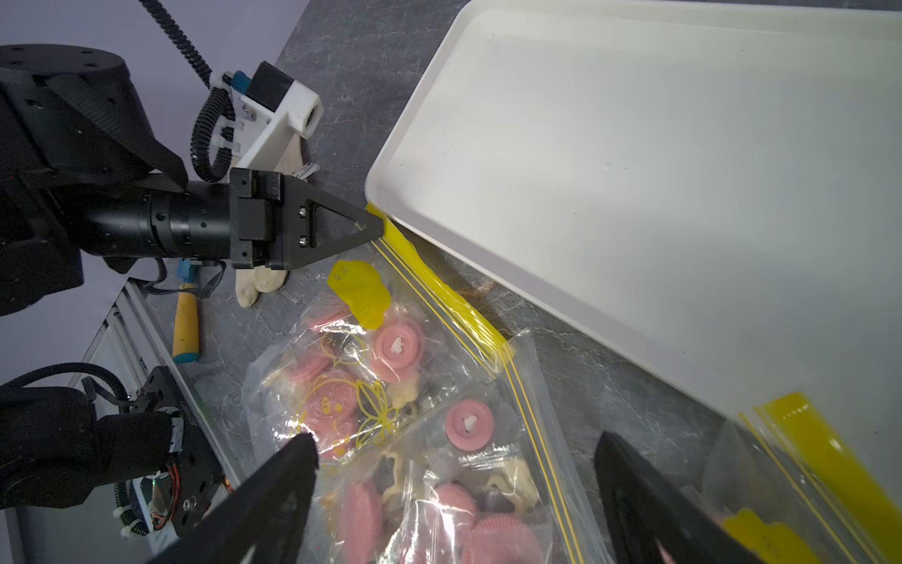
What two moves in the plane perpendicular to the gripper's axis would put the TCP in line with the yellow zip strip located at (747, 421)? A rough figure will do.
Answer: 0.14m to the right; 0.04m down
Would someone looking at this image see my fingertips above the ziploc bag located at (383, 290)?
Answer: No
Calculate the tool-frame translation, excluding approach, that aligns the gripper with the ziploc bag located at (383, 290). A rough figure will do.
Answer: 0.06m to the left; 0.03m down
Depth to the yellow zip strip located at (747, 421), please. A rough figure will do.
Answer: About 0.15m
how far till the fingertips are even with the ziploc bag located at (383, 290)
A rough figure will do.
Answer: About 0.15m
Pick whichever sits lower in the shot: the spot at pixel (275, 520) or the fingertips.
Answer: The spot at pixel (275, 520)
